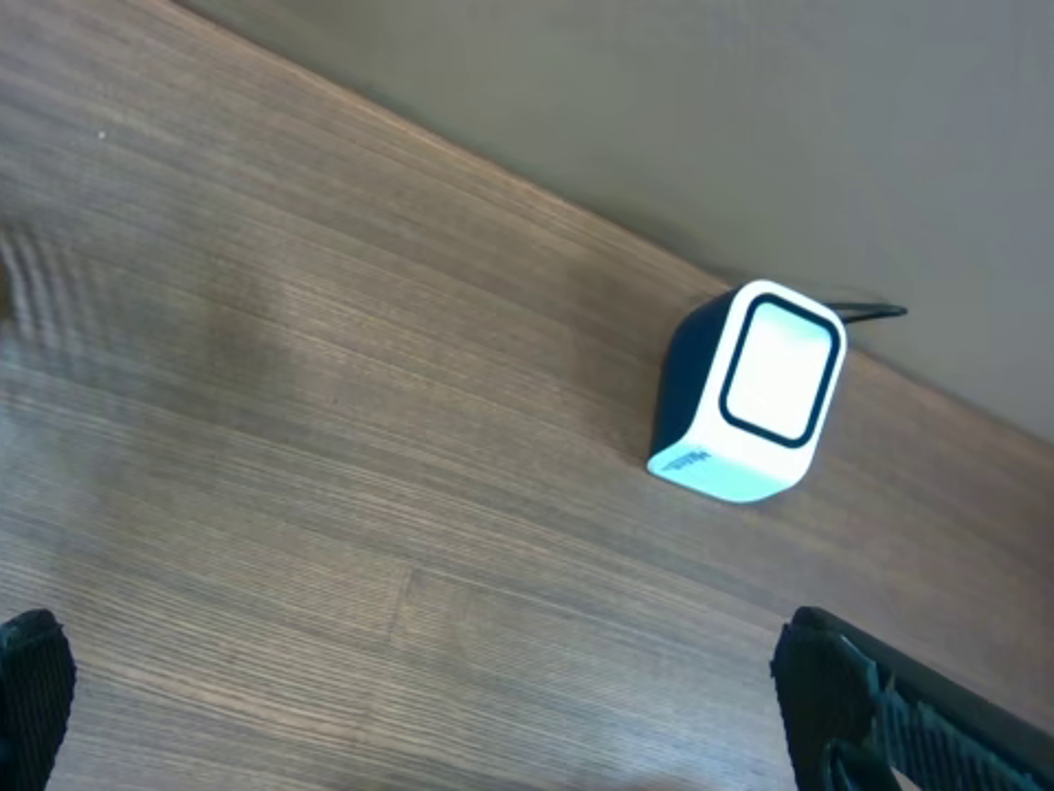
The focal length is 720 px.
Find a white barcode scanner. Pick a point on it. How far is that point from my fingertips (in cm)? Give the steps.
Where the fingertips would meet: at (420, 649), depth ≈ 9.5 cm
White barcode scanner: at (756, 359), depth ≈ 42.7 cm
Forward = object depth − fingertip depth = 42.7 − 9.5 = 33.2 cm
Right of the fingertips ≈ 19.9 cm
Down from the fingertips ≈ -5.6 cm
Distance = √(forward² + right² + down²) = √(33.2² + 19.9² + (-5.6)²) = 39.1 cm
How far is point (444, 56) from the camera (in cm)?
43.6
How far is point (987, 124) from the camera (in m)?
0.38
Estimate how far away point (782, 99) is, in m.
0.40
